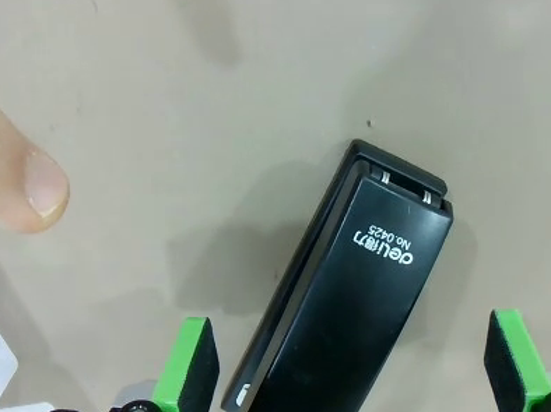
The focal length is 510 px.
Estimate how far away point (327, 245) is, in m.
0.124
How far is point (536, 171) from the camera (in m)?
0.155
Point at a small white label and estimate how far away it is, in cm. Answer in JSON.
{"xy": [376, 240], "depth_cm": 12.4}
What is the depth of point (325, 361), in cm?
12.6
